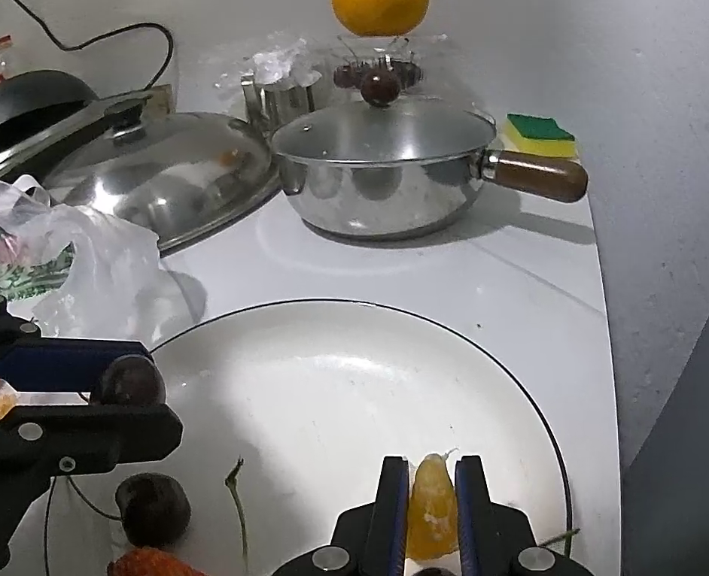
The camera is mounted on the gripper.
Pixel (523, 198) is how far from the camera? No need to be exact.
Around 0.37 meters.
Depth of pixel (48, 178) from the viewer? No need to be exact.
Around 0.40 meters.
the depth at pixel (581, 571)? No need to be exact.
Around 0.06 meters.
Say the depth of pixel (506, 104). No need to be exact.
Around 0.53 meters.
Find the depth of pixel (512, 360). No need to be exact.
Around 0.22 meters.
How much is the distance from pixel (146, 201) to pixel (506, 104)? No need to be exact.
Around 0.43 meters.
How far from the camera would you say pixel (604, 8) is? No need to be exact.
Around 0.42 meters.
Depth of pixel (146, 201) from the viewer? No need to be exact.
Around 0.36 meters.
